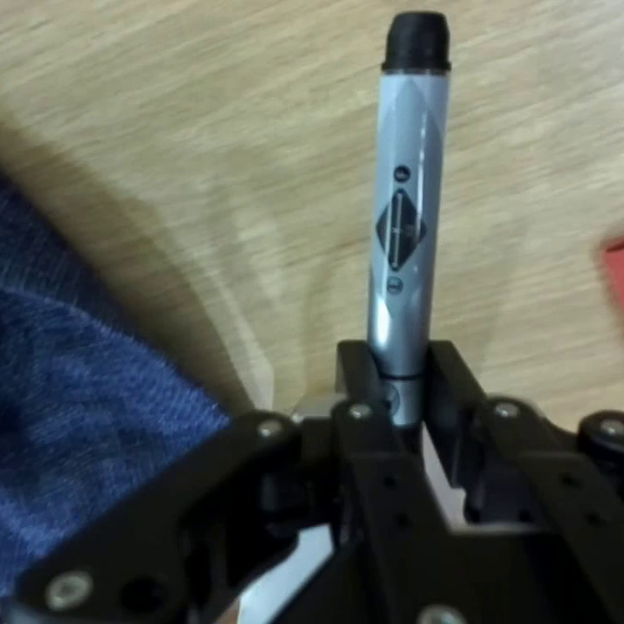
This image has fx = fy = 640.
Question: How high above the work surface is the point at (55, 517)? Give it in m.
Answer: About 0.041 m

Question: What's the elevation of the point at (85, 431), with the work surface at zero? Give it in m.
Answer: About 0.017 m

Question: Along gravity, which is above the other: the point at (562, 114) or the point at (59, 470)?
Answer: The point at (59, 470)

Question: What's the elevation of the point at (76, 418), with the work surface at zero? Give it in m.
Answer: About 0.015 m

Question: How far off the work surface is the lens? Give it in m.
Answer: About 0.247 m

